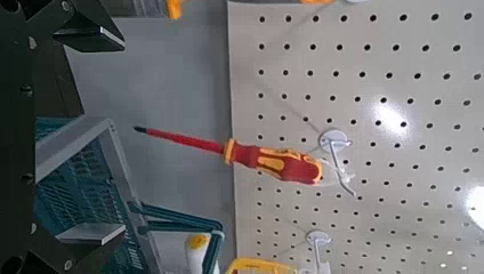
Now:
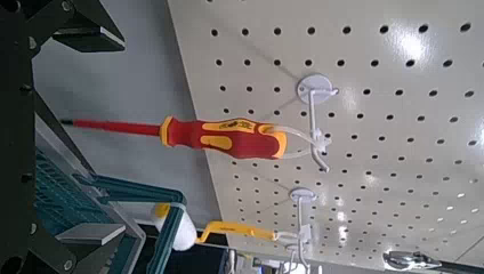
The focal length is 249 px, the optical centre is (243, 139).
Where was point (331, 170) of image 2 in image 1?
[344, 212]
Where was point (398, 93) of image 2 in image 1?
[397, 145]
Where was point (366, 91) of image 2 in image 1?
[373, 144]
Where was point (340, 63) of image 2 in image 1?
[353, 122]
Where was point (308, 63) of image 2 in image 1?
[329, 120]
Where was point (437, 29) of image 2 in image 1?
[419, 102]
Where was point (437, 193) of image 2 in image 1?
[437, 237]
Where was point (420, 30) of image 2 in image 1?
[408, 102]
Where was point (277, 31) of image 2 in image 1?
[308, 97]
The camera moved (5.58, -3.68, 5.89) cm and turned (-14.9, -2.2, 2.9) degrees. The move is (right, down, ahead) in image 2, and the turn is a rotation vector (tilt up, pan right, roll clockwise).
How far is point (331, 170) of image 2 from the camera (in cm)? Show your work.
Same point in image 1: (344, 212)
Lens distortion: small
Without the rotation = (344, 212) rotated by (14.9, 2.2, -2.9) degrees = (353, 141)
Disparity in y = 141 - 170 = -29 px
Pixels from centre = 141 - 139 = 2 px
Depth = (focal length × move down - pixels from centre × move ahead) / disparity = (249 × (-3.68) - 2 × 5.89) / (-29) = (-916.32 - 11.78) / (-29) = -928.1 / (-29) = 32.0 cm
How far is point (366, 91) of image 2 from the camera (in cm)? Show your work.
Same point in image 1: (373, 144)
Lens distortion: small
Without the rotation = (373, 144) rotated by (14.9, 2.2, -2.9) degrees = (388, 70)
Disparity in x = 388 - 366 = 22 px
Pixels from centre = 388 - 243 = 145 px
Depth = (focal length × move right - pixels from centre × move ahead) / disparity = (249 × 5.58 - 145 × 5.89) / 22 = (1389.42 - 854.05) / 22 = 535.37 / 22 = 24.3 cm
